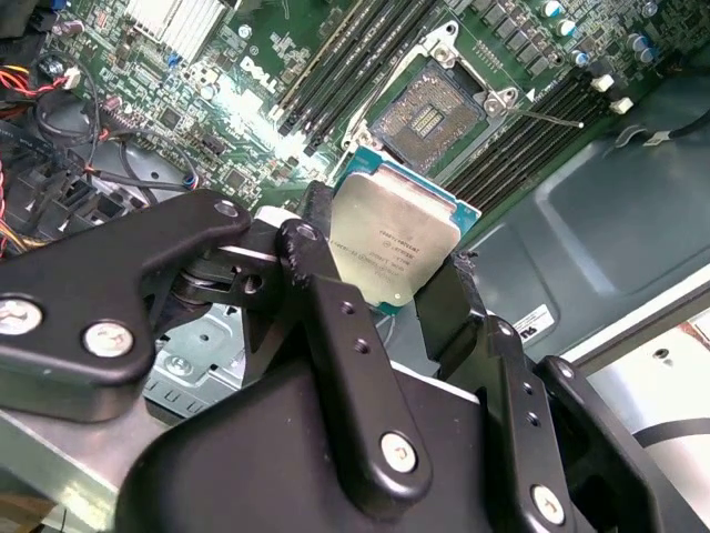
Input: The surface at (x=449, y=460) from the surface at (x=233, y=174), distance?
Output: Just about 28.2 cm.
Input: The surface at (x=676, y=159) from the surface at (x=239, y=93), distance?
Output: Just about 25.9 cm.
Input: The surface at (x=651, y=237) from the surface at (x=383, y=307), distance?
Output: Just about 14.9 cm.
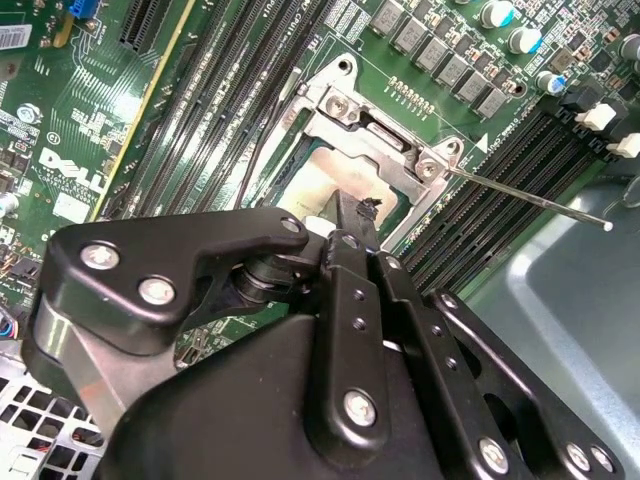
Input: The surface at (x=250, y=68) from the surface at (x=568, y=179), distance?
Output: Just about 14.0 cm.
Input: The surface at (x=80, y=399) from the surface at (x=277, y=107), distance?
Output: Just about 11.8 cm.
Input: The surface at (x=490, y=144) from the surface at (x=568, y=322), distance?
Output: Just about 7.9 cm.
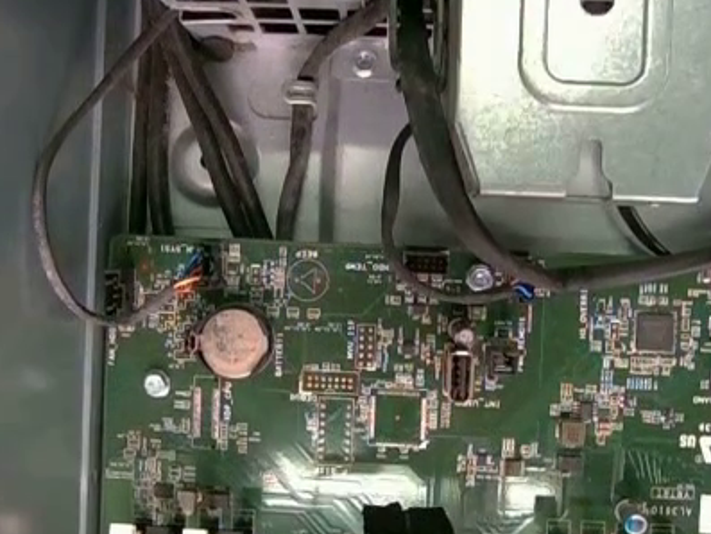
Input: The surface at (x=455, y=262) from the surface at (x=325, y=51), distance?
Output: Just about 7.4 cm.
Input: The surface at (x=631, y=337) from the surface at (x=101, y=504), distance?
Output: Just about 16.5 cm.
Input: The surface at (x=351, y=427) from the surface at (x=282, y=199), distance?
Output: Just about 7.3 cm.
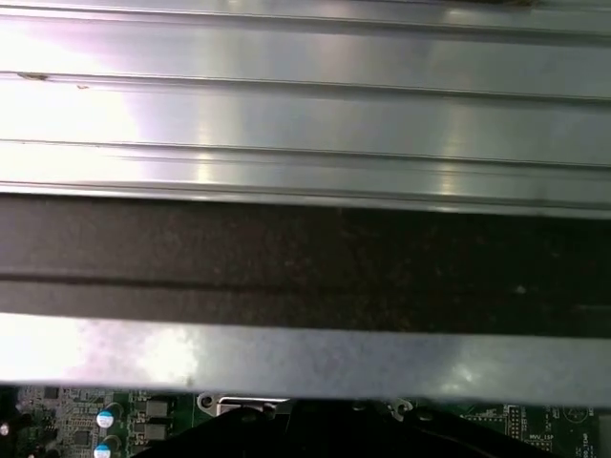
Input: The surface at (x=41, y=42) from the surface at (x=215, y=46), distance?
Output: Just about 10.2 cm.
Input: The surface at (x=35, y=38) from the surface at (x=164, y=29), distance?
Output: Just about 7.5 cm.
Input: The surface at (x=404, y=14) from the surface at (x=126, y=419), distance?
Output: Just about 26.2 cm.
